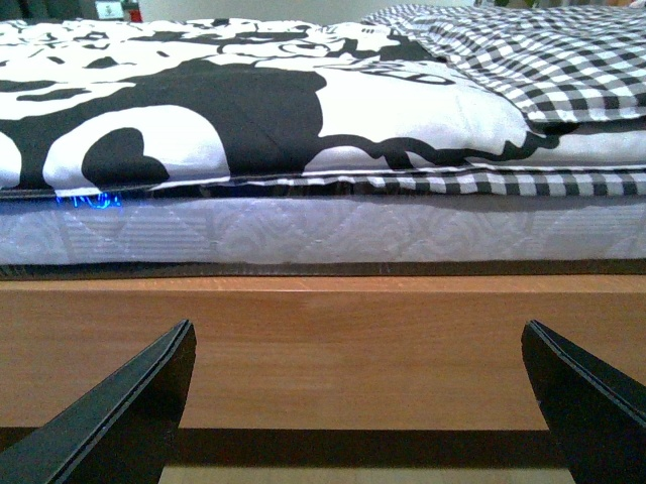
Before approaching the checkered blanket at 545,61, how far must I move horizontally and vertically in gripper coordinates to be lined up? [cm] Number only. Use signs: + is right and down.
(17, -4)
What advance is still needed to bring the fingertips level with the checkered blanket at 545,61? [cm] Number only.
29
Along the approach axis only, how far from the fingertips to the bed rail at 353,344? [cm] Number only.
15
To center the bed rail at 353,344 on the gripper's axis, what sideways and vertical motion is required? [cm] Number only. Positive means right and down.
(1, 14)
